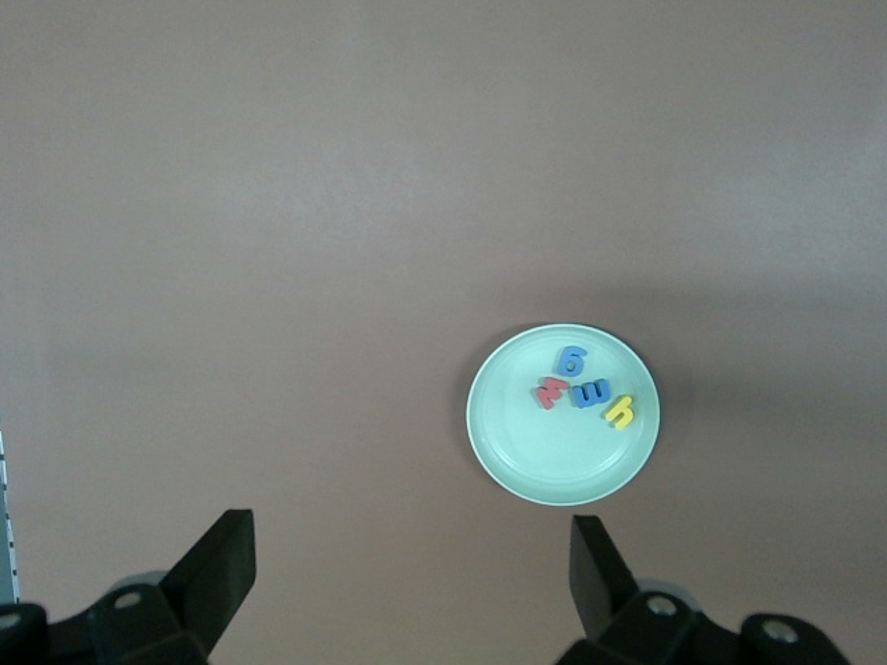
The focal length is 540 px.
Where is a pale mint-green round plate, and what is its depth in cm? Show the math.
Pixel: (561, 444)
Edges: (467, 414), (659, 414)
Apparent size = 659 − 467 = 192 px
True size ≈ 19.9 cm
Distance from the camera = focal length × true size ÷ apparent size = 540 × 19.9 ÷ 192 = 56.0 cm
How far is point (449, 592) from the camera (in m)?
0.64
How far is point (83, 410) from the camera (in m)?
0.64
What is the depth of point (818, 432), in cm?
56.7
